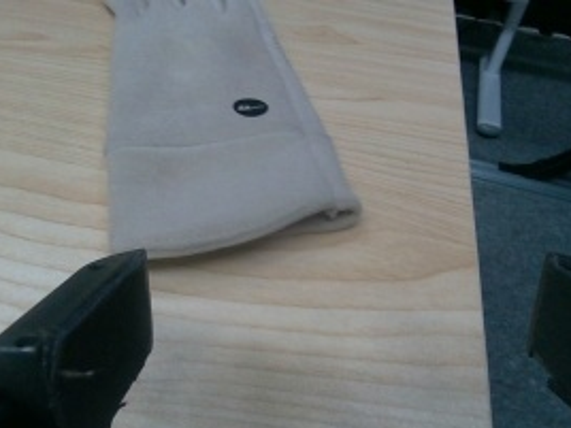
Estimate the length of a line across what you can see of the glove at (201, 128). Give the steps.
Actual size ≈ 8.7 cm
Edges: (109, 128), (322, 128)
Size in pixels = 322 − 109 = 213 px
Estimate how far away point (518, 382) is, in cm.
83.5
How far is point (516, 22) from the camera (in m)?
1.45
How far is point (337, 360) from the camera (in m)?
0.13
